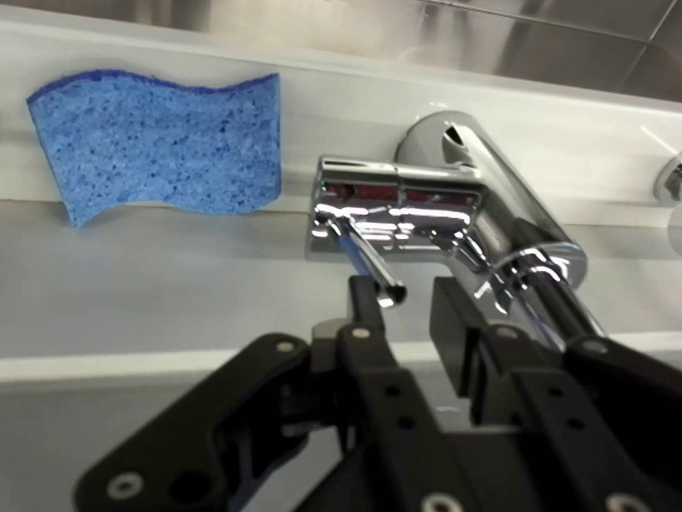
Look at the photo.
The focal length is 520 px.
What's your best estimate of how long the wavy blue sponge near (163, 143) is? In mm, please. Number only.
105
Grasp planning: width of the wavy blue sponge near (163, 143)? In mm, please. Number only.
61
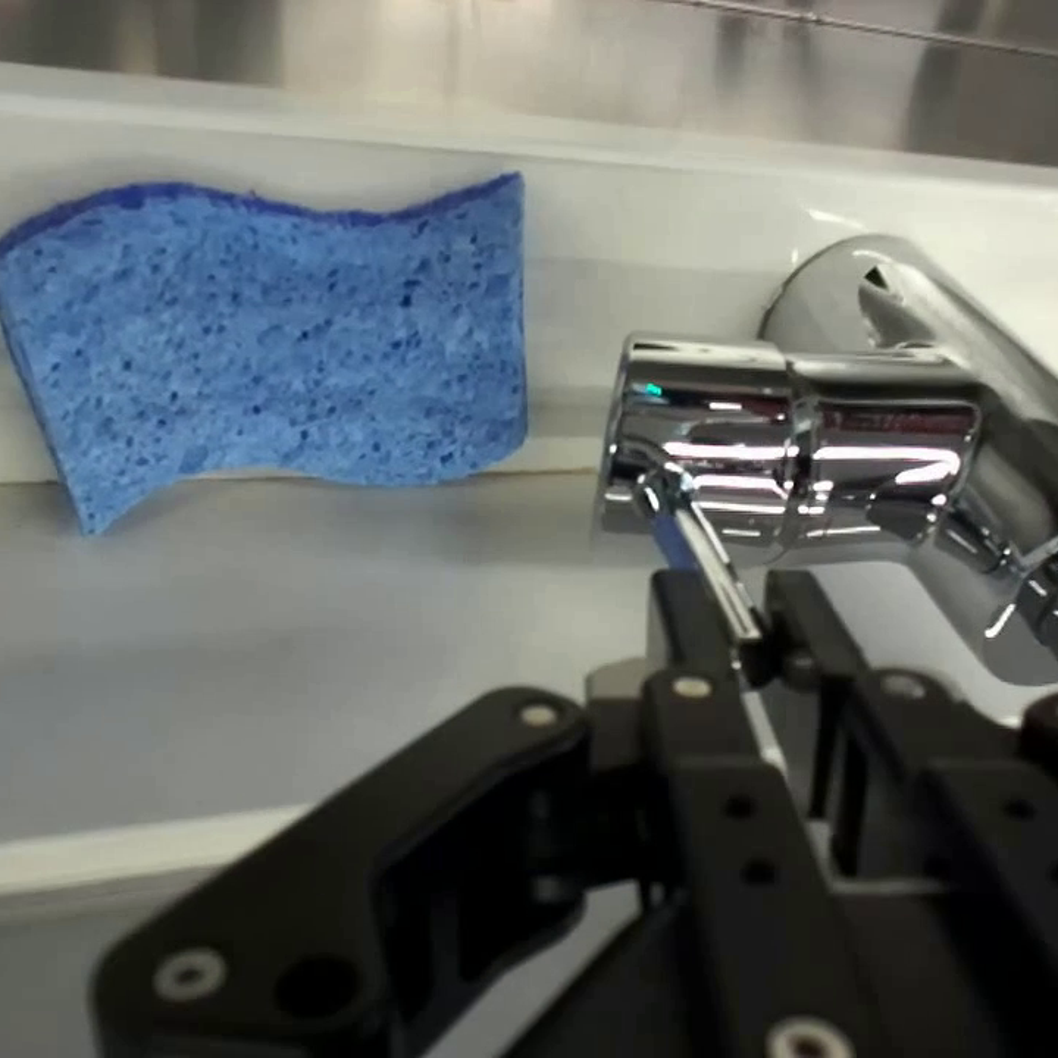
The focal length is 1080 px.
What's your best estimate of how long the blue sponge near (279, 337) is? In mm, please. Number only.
104
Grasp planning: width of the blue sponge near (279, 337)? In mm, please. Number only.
62
